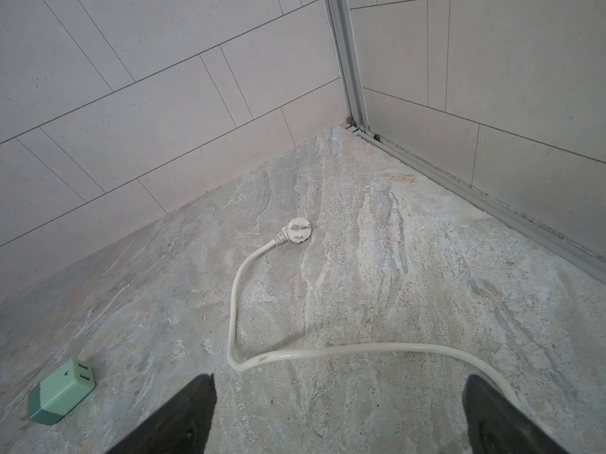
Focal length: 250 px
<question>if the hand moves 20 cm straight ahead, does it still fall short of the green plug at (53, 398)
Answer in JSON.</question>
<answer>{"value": false}</answer>
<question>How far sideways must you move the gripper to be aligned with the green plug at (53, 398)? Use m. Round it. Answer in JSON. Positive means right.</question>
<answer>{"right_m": -0.28}</answer>
